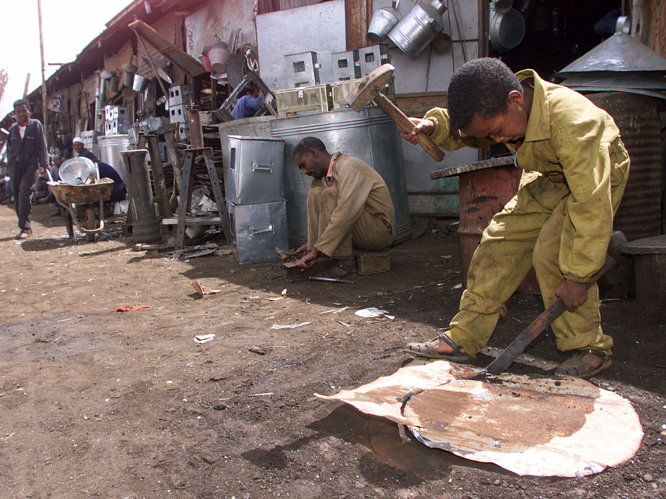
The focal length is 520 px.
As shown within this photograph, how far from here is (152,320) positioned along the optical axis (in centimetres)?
388

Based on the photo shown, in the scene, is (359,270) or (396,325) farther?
(359,270)

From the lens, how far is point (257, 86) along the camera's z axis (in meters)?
8.61

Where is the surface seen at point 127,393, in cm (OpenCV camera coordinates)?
(-103, 72, 255)

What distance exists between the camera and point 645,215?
3.76m

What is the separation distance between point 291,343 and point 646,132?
291 cm

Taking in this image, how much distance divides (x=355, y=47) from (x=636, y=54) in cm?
426

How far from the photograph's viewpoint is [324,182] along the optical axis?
4.91 metres

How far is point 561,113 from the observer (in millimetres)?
2149

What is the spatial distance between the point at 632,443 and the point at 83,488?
197cm

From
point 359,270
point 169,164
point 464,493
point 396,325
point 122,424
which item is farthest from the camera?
point 169,164

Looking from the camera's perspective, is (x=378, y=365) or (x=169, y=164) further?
(x=169, y=164)

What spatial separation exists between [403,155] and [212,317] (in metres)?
3.97

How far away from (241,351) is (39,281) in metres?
3.63

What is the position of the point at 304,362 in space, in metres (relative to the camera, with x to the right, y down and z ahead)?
(-0.16, 0.62, 2.80)

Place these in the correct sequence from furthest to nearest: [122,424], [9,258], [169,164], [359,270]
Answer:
[169,164]
[9,258]
[359,270]
[122,424]

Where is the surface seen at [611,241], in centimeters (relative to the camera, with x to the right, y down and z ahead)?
(165, -5, 310)

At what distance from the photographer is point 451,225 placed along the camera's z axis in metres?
6.74

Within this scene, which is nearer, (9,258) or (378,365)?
(378,365)

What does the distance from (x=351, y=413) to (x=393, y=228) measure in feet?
9.83

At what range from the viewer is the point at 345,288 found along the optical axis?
14.7 ft

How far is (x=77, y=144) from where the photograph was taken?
1092cm

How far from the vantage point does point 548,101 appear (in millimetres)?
2207
